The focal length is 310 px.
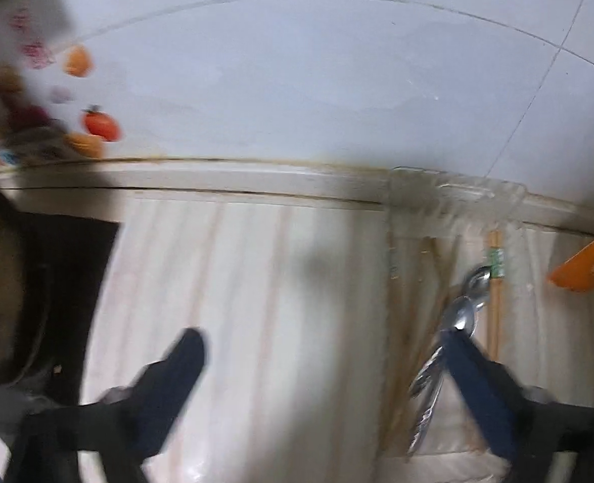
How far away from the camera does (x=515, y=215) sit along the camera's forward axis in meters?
0.313

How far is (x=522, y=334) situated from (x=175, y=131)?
0.444 m

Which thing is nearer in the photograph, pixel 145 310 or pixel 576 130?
pixel 576 130

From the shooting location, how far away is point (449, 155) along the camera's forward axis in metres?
0.278

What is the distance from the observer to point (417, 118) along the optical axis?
0.248m

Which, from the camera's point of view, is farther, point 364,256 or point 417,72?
point 364,256

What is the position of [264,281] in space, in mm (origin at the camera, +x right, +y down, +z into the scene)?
(-33, 40, 313)

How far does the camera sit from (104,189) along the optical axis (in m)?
0.383

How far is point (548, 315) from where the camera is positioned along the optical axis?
0.868ft

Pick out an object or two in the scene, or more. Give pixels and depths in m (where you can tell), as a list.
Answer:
- striped counter (245, 304): 0.304 m
- clear tray (453, 193)

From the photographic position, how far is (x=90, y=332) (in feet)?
0.976

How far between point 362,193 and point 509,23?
0.238 m

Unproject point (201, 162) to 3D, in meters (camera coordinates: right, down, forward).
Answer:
(-0.113, -0.093, 0.349)

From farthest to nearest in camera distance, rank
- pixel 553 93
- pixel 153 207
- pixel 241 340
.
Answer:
pixel 153 207 → pixel 241 340 → pixel 553 93

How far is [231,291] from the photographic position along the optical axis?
0.311 meters

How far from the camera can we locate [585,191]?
254mm

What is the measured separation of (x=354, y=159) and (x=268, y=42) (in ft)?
0.503

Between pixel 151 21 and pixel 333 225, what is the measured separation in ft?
0.893
